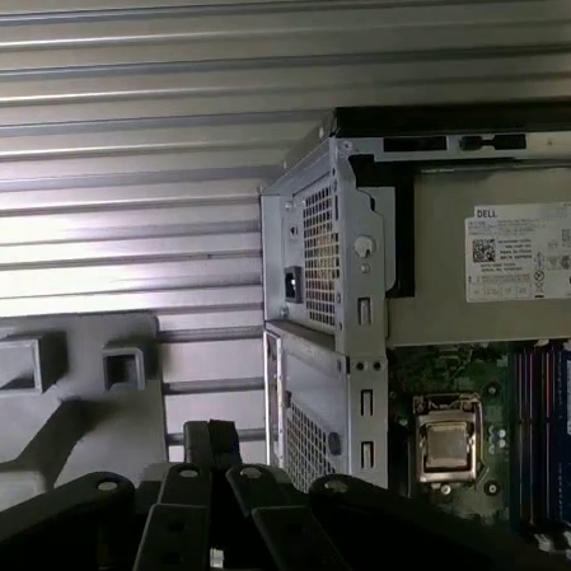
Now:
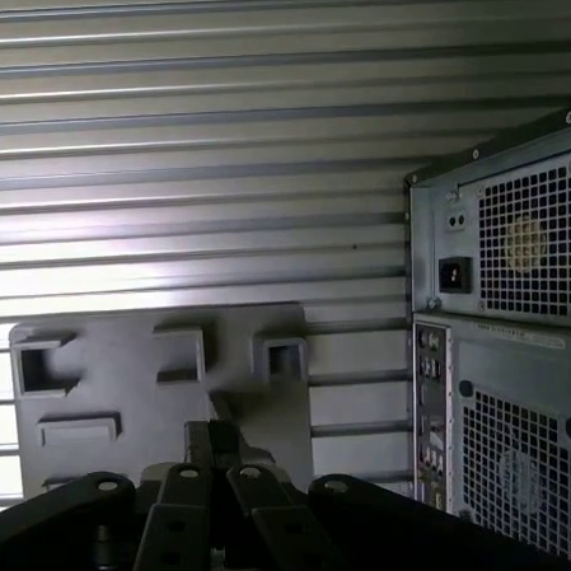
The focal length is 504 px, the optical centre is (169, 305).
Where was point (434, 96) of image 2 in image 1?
[286, 105]
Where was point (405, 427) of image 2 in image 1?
[261, 436]
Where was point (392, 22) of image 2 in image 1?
[242, 32]
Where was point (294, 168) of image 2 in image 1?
[147, 177]
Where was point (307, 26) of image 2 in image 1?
[157, 36]
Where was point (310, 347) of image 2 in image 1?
[164, 356]
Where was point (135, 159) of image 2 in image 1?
out of view
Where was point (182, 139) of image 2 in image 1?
[35, 149]
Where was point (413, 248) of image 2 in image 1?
[265, 256]
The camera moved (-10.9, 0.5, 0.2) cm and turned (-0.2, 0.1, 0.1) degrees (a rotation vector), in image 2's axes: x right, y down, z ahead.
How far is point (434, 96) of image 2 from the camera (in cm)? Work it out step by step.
Same point in image 1: (286, 105)
Lens distortion: small
With the camera's turn undone = (286, 105) rotated by (0.2, -0.1, -0.1) degrees = (285, 103)
Parallax in x = 285 - 434 = -149 px
Pixels from centre = 285 - 169 = 116 px
Depth = (focal length * move right - pixels from centre * move ahead) / parallax = (504 * (-10.9) - 116 * 0.2) / (-149) = (-5493.6 - 23.2) / (-149) = -5516.8 / (-149) = 37.0 cm
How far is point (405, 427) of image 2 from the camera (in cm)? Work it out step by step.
Same point in image 1: (261, 436)
Lens distortion: small
With the camera's turn undone = (261, 436) rotated by (0.2, -0.1, -0.1) degrees = (260, 434)
Parallax in x = 260 - 405 = -145 px
Pixels from centre = 260 - 169 = 91 px
Depth = (focal length * move right - pixels from centre * move ahead) / parallax = (504 * (-10.9) - 91 * 0.2) / (-145) = (-5493.6 - 18.2) / (-145) = -5511.8 / (-145) = 38.0 cm
